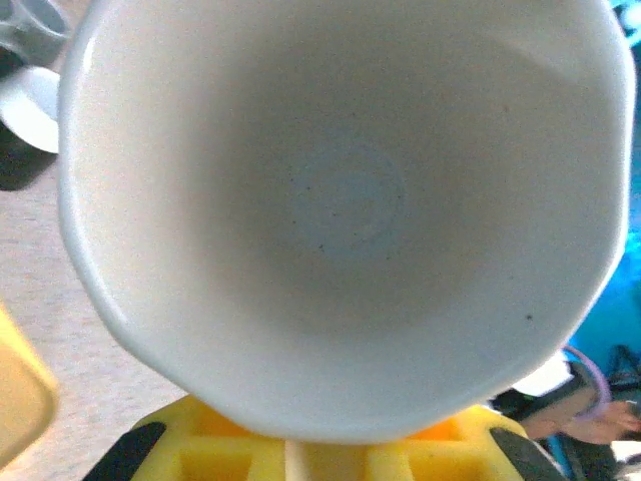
**Question:** How far off is the surface at (x=23, y=68) from whoever took this picture? Roughly is fine. Say it as you would aloud.
**Answer:** thirty-four centimetres

**Question:** How far off is the surface at (x=143, y=101) from whoever took this picture? Roughly is fine. Say it as you would aloud.
**Answer:** six centimetres

**Question:** How far off is the surface at (x=139, y=110) from whoever took this picture? Roughly is fine. Say it as you would aloud.
**Answer:** six centimetres

**Question:** How far off is the surface at (x=143, y=40) from whoever took this picture? Roughly is fine. Say it as you would aloud.
**Answer:** six centimetres

